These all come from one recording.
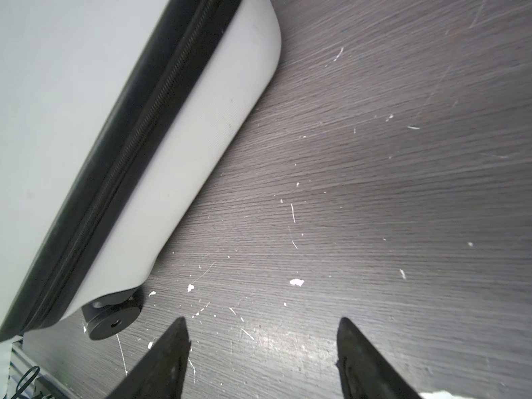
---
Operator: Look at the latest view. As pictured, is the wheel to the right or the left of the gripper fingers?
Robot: Left.
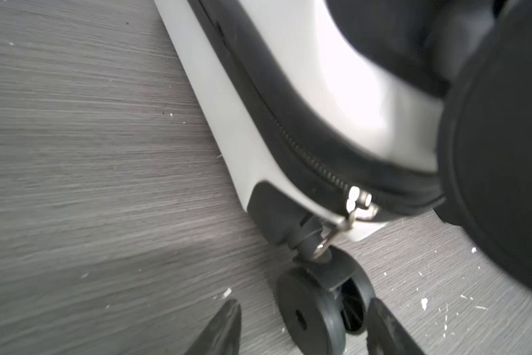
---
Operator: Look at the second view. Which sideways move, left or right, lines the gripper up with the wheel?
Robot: Right.
